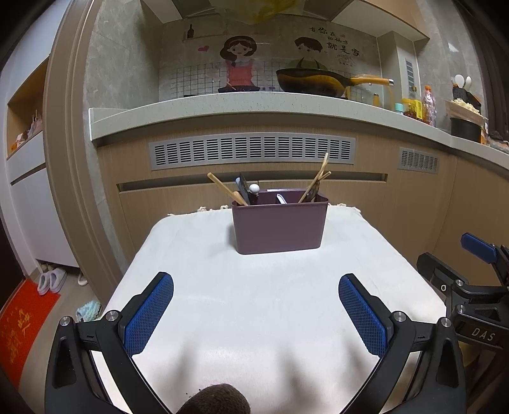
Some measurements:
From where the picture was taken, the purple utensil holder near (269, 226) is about 362 mm away.
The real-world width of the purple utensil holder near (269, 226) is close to 178 mm.
